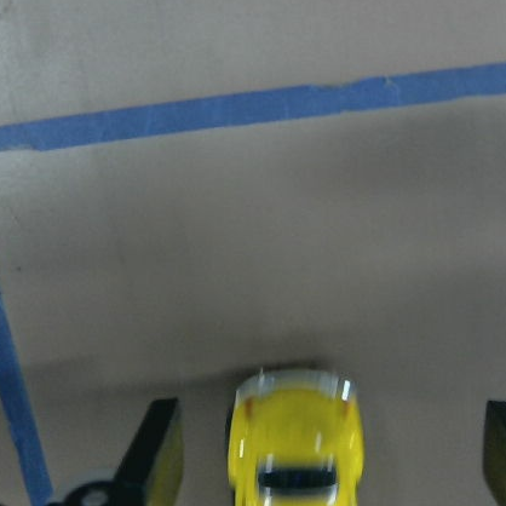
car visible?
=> yep
